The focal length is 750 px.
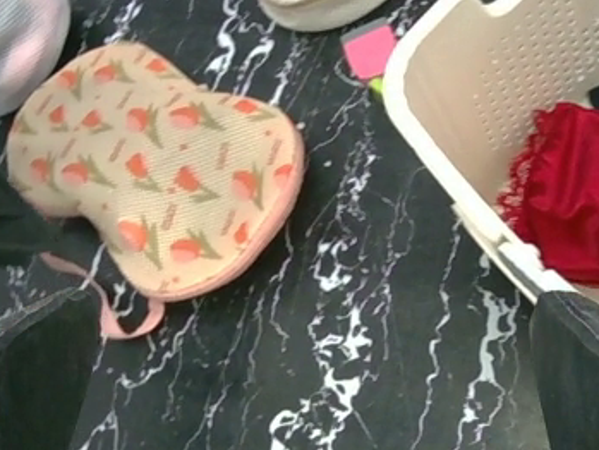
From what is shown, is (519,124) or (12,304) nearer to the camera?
(519,124)

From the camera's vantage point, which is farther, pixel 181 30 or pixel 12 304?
pixel 181 30

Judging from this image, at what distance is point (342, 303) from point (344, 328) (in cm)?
2.0

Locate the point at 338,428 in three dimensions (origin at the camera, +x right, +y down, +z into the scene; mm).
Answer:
(28, 141, 518)

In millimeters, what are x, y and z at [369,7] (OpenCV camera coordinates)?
(63, -191, 648)

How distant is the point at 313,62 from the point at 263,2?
8.1cm

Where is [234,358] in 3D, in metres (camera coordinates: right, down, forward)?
(-0.048, 0.101, 0.574)

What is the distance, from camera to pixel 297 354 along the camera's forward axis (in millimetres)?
552

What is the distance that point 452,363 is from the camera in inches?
19.82

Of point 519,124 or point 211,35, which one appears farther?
point 211,35

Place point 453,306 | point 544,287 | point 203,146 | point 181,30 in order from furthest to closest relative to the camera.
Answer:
point 181,30
point 203,146
point 453,306
point 544,287

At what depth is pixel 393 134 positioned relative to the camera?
59.6cm

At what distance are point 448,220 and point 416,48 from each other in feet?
0.640

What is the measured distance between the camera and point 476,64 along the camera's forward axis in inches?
16.36

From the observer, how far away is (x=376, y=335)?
0.533 meters

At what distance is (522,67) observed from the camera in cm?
44.9

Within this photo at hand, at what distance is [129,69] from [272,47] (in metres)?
0.130

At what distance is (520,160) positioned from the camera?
484mm

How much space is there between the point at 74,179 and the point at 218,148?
0.410 ft

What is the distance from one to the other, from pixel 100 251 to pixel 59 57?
0.740 feet

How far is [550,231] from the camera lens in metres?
0.469

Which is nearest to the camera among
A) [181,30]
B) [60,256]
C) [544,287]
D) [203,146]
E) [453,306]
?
[544,287]

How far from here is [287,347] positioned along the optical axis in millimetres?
558
